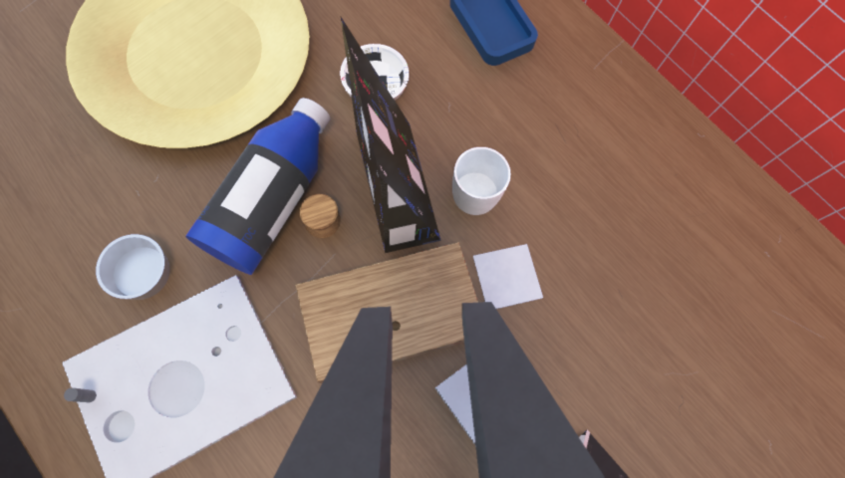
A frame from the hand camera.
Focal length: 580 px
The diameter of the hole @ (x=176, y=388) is 4.2 cm.
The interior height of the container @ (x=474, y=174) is 4.2 cm.
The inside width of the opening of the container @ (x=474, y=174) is 4.2 cm.
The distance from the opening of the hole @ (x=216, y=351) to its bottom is 0.8 cm.
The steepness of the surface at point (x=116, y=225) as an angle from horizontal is 0 deg.
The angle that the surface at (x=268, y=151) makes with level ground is 2 deg.
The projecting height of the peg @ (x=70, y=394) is 2.7 cm.
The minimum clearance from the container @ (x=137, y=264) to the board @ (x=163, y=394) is 1.8 cm.
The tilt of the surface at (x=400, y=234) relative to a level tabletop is 90 deg.
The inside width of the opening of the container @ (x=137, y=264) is 4.8 cm.
